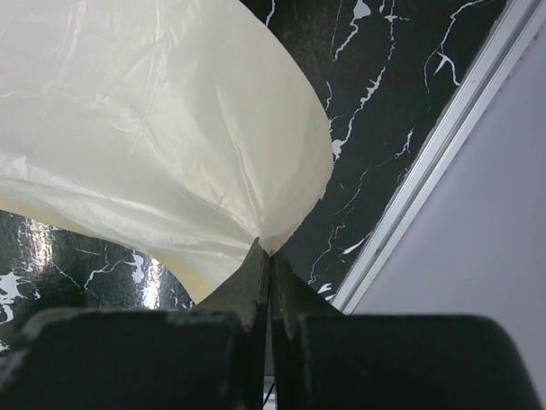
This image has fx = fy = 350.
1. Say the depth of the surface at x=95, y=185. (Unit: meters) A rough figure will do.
Looks like 0.20 m.
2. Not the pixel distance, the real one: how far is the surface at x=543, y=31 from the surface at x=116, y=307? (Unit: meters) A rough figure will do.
Straight line: 0.32 m.
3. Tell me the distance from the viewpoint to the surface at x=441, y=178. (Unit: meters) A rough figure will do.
Roughly 0.23 m.
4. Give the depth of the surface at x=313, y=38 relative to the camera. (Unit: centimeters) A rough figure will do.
Approximately 17 cm.
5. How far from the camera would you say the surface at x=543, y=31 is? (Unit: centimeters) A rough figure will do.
Approximately 18 cm.
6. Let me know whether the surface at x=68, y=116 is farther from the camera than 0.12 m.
Yep.
